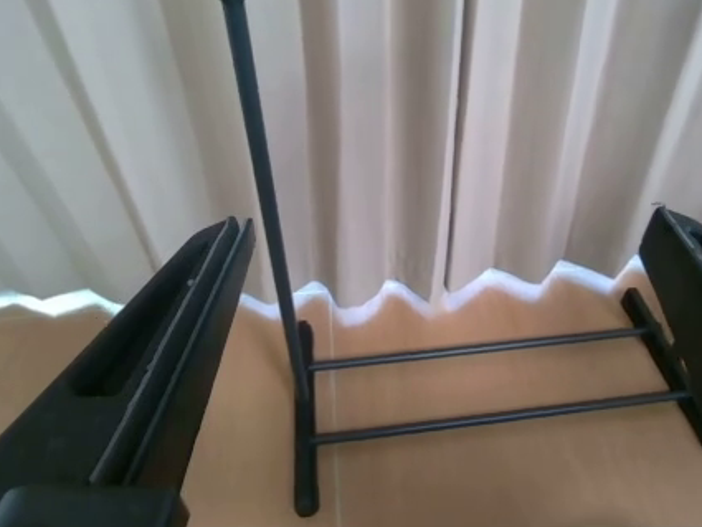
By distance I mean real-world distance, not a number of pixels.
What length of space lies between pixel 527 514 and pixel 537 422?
0.189 meters

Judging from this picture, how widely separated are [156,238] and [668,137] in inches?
42.64

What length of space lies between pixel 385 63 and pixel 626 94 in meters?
0.480

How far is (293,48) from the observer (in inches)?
36.05

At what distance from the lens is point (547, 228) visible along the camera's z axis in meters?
1.164

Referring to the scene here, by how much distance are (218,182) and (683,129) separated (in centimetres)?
98.4

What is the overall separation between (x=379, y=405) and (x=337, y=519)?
0.779 ft

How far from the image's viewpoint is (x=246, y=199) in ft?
3.633

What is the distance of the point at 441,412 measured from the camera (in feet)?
3.530

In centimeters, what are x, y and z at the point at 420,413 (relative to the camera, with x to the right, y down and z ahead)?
(14.0, 30.1, 107.7)

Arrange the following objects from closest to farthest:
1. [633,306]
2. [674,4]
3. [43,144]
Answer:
1. [674,4]
2. [43,144]
3. [633,306]

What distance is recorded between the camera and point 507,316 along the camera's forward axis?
1.255 m

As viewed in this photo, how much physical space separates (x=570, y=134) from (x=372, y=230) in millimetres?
450

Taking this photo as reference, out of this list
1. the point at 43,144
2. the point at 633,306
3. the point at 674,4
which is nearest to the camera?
the point at 674,4

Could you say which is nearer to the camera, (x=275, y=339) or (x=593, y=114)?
(x=593, y=114)

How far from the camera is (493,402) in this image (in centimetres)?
108.0

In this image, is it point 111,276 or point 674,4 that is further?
point 111,276

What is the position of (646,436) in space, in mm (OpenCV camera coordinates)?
(573, 338, 995)

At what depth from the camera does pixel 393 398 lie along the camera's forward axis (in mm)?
1109

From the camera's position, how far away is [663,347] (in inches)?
43.29

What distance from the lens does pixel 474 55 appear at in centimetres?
88.7

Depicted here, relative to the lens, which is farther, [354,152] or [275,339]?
[275,339]

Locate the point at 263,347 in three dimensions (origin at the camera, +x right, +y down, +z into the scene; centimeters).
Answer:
(-19.3, 18.9, 124.2)
